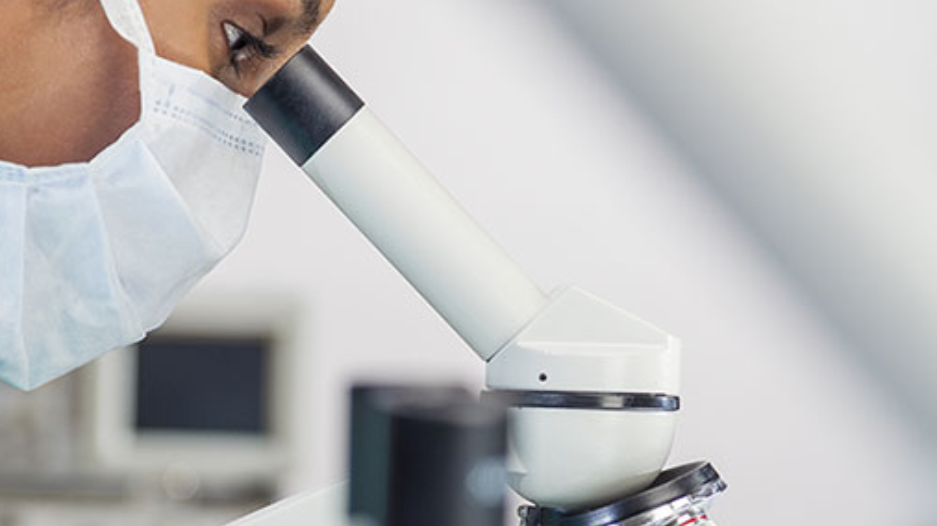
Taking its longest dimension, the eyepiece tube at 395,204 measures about 11.6 centimetres.
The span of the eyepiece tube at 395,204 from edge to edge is 3.0 centimetres.
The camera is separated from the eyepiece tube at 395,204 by 87.0 centimetres.
